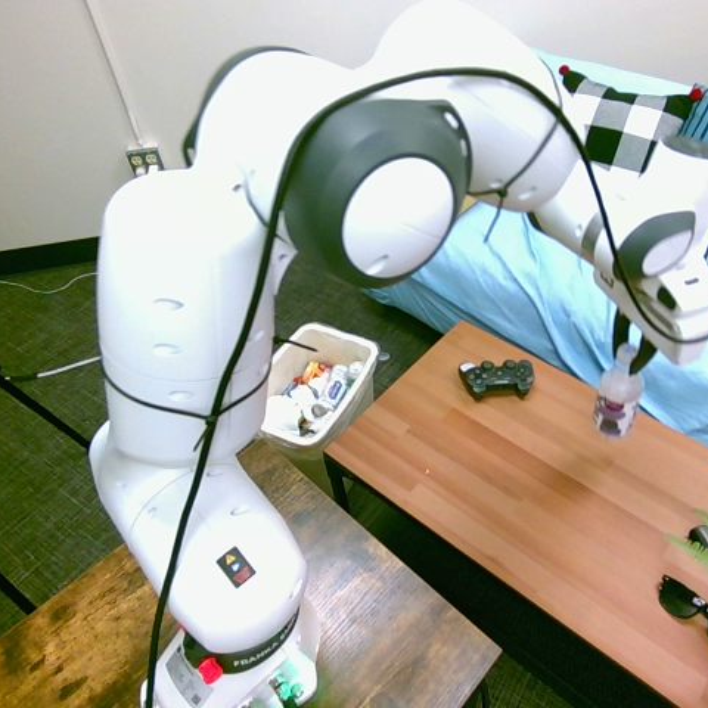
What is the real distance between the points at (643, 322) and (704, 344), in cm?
8.4
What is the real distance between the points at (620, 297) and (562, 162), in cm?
41.3
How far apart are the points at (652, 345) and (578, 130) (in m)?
0.437
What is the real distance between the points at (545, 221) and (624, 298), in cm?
20.0
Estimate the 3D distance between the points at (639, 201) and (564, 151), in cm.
20.9
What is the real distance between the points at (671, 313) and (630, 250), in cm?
14.5
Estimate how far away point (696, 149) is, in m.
0.596
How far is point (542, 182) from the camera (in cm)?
43.3
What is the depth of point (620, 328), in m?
0.832
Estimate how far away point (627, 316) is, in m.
0.806
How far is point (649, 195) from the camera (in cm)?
59.3
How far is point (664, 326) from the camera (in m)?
0.723
